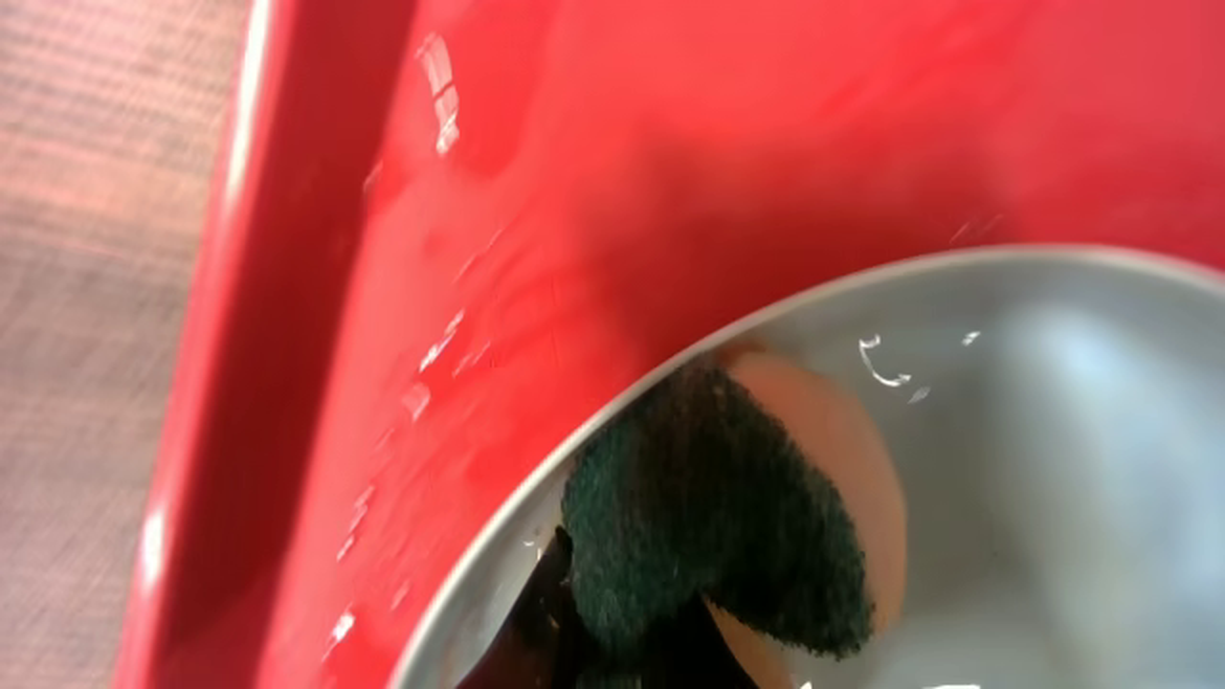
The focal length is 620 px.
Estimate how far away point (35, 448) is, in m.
0.091
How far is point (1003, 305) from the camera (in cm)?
9.7
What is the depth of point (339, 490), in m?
0.096
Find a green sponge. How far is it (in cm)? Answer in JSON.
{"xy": [695, 467], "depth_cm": 8.5}
